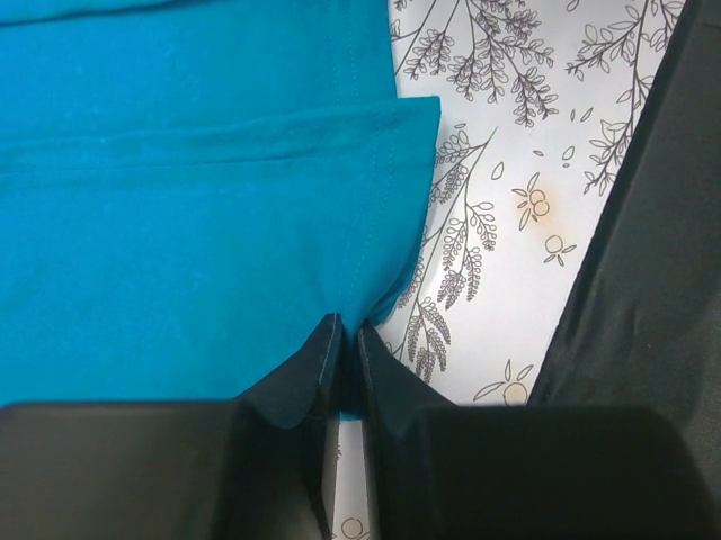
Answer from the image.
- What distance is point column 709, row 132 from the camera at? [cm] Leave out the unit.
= 14.1
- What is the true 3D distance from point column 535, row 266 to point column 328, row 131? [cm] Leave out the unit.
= 8.4
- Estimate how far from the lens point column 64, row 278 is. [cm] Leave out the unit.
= 16.4
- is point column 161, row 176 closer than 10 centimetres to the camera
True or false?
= False.
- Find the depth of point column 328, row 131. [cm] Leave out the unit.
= 15.1
